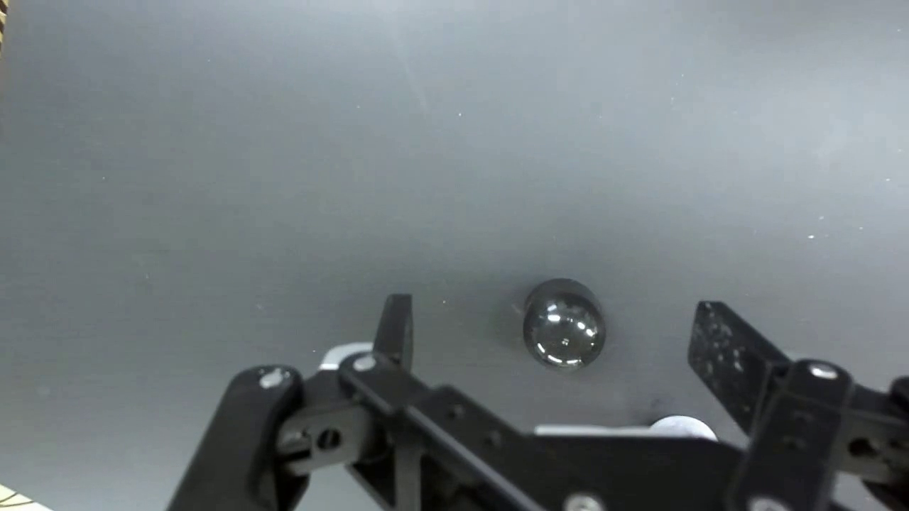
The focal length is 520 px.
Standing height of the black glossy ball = 0.05 m
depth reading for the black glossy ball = 0.32 m
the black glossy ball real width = 0.05 m
